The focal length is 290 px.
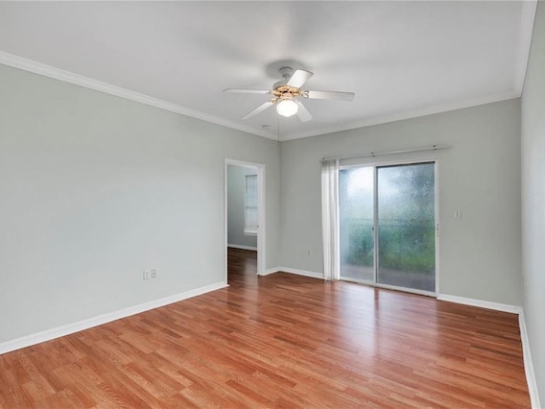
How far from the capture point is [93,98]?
3.34 metres

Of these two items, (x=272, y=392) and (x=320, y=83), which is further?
(x=320, y=83)

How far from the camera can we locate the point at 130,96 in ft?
12.0

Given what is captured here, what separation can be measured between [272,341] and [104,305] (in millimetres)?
2042

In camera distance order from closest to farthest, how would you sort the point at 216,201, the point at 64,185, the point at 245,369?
the point at 245,369, the point at 64,185, the point at 216,201

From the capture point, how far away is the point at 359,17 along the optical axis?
7.07ft

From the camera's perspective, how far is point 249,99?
3872 mm

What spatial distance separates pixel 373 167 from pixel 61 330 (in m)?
4.71

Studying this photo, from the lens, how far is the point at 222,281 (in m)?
4.83

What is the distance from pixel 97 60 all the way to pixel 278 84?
1780mm

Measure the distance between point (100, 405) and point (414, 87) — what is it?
4.26 metres

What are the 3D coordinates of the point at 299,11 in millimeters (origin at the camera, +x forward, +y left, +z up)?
(2094, -199, 1399)

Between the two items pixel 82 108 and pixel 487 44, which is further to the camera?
pixel 82 108

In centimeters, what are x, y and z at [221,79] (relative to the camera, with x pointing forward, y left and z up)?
(321, 57, 139)

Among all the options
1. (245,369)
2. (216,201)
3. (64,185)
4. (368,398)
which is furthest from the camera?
(216,201)

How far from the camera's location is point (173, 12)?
2.12m

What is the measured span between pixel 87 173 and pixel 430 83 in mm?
4041

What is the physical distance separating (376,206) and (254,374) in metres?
3.35

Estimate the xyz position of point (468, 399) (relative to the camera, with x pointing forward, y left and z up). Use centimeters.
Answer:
(200, -137, -136)

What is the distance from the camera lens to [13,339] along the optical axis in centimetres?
277

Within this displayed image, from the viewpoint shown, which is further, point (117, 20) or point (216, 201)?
point (216, 201)

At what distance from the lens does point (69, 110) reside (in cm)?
316

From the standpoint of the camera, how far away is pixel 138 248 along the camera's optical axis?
3.74 m
